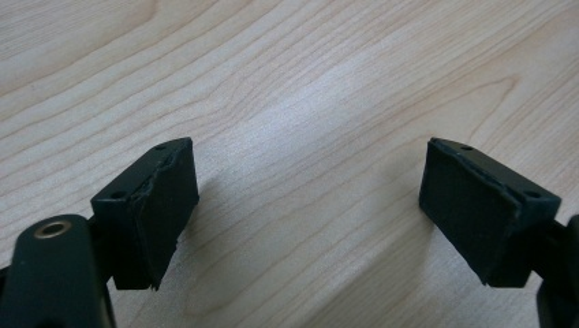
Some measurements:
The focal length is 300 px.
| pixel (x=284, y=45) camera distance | 0.130 m |
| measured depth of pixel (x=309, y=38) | 0.132 m |
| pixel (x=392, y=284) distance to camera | 0.091 m |
